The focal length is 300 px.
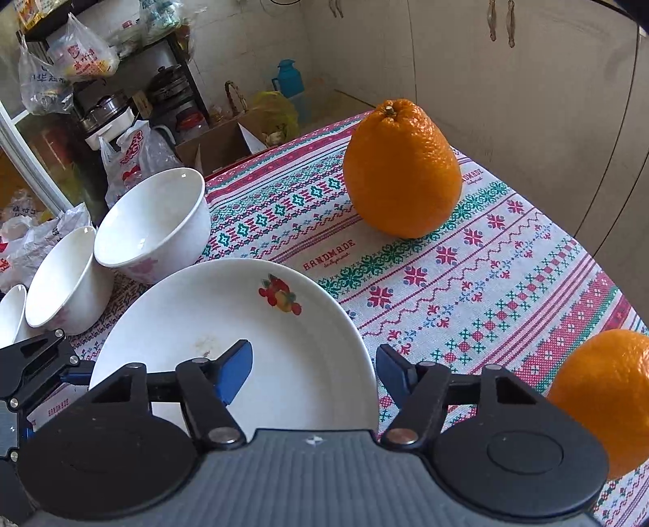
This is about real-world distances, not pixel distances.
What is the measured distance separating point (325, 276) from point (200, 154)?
823mm

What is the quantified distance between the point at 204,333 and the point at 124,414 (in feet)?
0.453

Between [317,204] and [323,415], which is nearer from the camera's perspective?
[323,415]

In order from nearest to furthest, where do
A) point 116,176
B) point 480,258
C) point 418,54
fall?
point 480,258 < point 418,54 < point 116,176

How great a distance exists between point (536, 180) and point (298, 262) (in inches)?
33.22

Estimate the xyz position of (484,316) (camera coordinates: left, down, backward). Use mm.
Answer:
(-104, 23, -164)

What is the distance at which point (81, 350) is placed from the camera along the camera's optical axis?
212 millimetres

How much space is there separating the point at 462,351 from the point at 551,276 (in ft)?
0.302

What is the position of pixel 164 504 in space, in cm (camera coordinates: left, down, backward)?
(2.4, 3.7, -3.5)

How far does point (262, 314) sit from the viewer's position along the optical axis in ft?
0.609

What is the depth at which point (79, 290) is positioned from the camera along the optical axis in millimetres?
185

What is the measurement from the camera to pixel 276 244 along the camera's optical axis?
0.230 meters

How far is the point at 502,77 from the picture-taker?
56.5 cm

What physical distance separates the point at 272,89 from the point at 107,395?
173.3 cm

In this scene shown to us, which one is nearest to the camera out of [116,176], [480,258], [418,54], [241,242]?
[480,258]

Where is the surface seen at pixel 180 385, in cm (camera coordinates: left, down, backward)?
(3.9, 3.2, -7.9)

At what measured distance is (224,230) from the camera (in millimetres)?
250

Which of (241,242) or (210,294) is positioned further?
(241,242)

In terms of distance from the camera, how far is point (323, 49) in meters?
1.257

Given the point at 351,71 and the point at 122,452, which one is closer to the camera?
the point at 122,452

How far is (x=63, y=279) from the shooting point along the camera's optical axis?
235mm

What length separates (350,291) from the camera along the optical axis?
0.636 ft

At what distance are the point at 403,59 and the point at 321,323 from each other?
113.9cm
